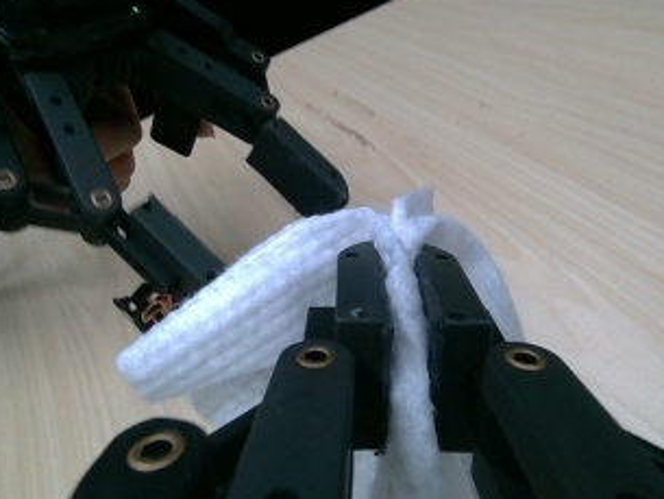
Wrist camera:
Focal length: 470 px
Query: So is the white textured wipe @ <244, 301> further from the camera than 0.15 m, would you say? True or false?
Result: False
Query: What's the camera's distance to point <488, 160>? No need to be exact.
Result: Measured from the camera, point <488, 160> is 28 cm away.
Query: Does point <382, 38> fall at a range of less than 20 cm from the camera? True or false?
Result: False
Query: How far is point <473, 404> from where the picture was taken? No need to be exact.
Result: In camera coordinates, point <473, 404> has a depth of 8 cm.
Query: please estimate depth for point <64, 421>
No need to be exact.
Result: The distance from the camera to point <64, 421> is 22 cm.
